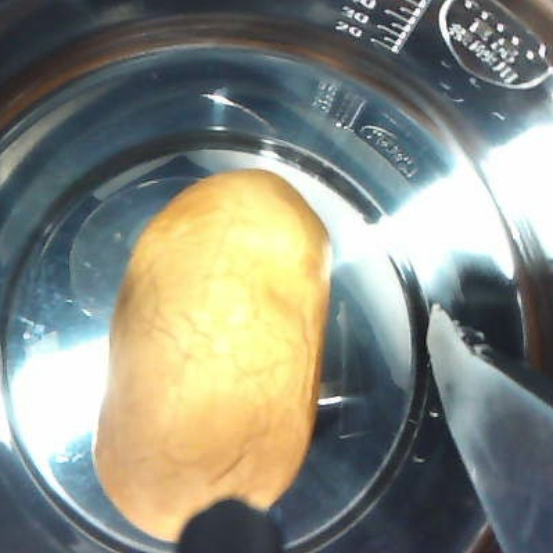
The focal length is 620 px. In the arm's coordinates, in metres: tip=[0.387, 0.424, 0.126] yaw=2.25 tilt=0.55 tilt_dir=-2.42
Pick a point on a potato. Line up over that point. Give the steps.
Potato: pixel (216, 352)
Spot straight below the gripper: (219, 339)
Offset right in the image ≈ 0.000 m
Offset up in the image ≈ -0.003 m
Image right, in the arm's axes = (cos(yaw), sin(yaw)) = (cos(2.25), sin(2.25)) = (-0.628, 0.778)
Image up, in the arm's axes = (-sin(yaw), cos(yaw)) = (-0.778, -0.628)
Move = offset right * image right + offset up * image up = 0.000 * (-0.628, 0.778) + (-0.003) * (-0.778, -0.628) = (0.002, 0.002) m
Target = tip + move = (0.387, 0.424) + (0.002, 0.002) = (0.389, 0.426) m
Distance to move = sqrt(0.002^2 + 0.002^2) = 0.003 m
Lined up before moving (within 0.02 m)? 0.003 < 0.02, so yes
